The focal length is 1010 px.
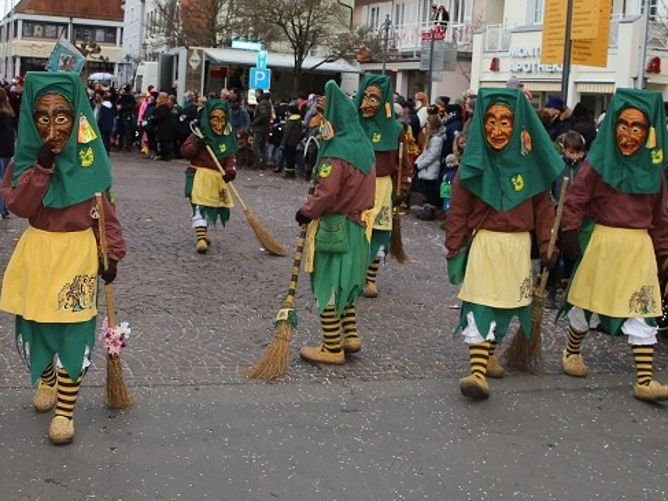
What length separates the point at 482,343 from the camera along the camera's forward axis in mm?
6806

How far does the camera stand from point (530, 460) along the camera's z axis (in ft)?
18.8

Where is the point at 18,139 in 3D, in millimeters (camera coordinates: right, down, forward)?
(-1795, -633, 5694)

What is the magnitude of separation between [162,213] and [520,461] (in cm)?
1082

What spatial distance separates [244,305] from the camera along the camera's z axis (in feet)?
30.9

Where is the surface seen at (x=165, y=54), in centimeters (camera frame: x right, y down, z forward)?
(-691, -803, 4084)

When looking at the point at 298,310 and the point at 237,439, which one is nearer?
the point at 237,439

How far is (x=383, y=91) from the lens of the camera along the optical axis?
32.1ft

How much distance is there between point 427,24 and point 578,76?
10.2 metres

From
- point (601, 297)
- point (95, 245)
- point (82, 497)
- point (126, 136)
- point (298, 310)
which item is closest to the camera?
point (82, 497)

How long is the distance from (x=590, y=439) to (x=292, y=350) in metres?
2.55

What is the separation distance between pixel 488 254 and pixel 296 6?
2998cm

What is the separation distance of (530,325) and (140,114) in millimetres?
23326

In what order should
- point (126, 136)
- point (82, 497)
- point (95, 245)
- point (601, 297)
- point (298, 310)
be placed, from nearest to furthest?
point (82, 497) → point (95, 245) → point (601, 297) → point (298, 310) → point (126, 136)

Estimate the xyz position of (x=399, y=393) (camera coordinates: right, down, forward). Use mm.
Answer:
(435, 939, 6840)

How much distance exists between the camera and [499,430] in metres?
6.22

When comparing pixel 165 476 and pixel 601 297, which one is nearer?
pixel 165 476

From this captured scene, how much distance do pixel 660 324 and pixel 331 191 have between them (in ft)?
12.1

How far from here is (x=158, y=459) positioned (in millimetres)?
5439

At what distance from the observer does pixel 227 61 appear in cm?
2943

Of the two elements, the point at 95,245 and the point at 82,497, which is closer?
the point at 82,497

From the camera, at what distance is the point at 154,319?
864 cm

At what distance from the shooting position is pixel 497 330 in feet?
22.4
